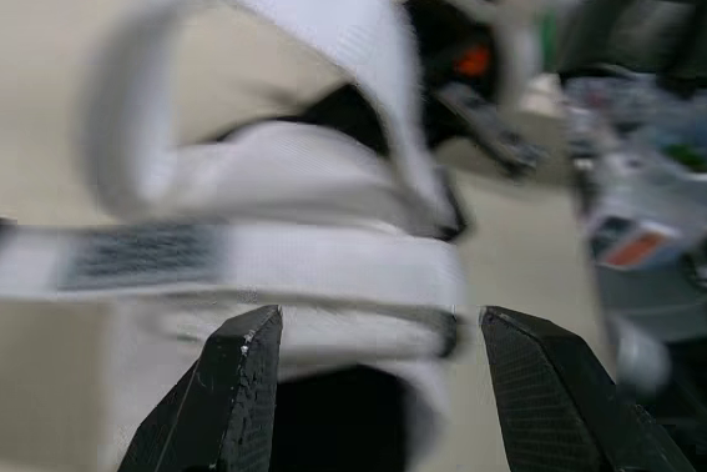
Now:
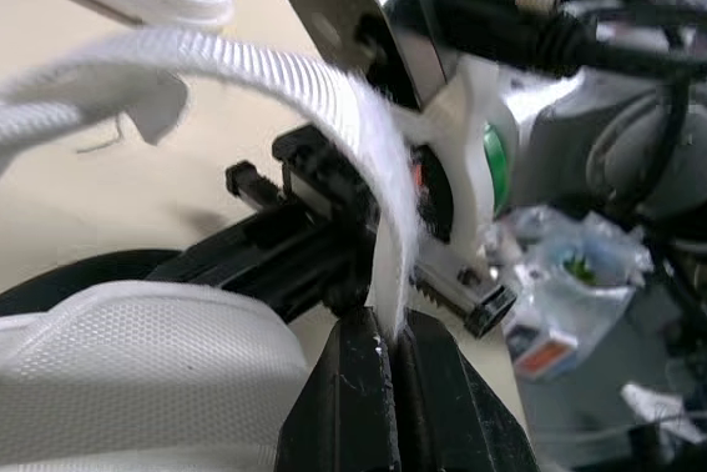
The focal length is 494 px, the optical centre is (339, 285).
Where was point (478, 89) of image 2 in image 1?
out of view
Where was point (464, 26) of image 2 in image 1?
out of view
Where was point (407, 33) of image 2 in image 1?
out of view
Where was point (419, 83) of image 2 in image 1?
out of view
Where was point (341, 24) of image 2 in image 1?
out of view
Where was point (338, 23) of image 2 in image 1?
out of view
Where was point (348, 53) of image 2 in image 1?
out of view
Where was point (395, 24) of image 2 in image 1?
out of view
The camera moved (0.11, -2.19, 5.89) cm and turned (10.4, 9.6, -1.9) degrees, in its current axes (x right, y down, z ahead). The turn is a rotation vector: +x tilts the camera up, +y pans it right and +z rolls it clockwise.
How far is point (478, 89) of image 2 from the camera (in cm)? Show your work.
Match in image 1: out of view, so can't triangulate
Estimated depth ~ 12.5 cm
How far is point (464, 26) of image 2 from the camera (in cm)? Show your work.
Match in image 1: out of view, so can't triangulate
Estimated depth ~ 10.0 cm
